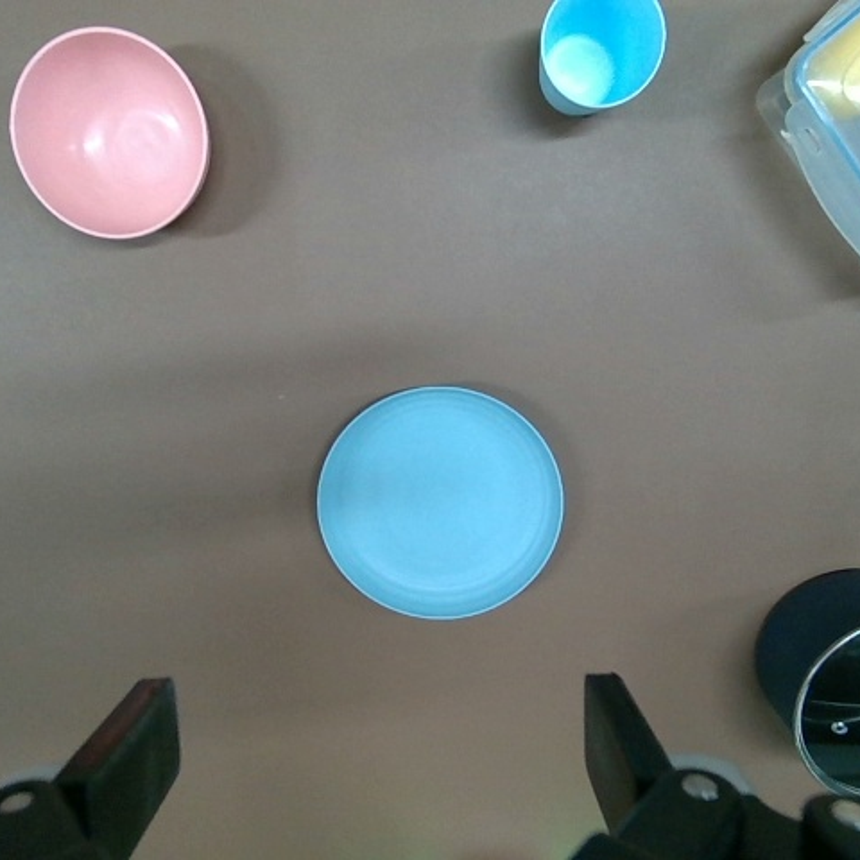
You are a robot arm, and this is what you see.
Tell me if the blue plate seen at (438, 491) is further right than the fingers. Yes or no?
yes
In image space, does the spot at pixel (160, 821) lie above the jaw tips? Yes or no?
no
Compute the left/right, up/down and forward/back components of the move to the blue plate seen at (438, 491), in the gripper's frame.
2.2 cm to the right, 3.8 cm down and 41.7 cm forward
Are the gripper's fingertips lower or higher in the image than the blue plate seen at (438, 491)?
lower
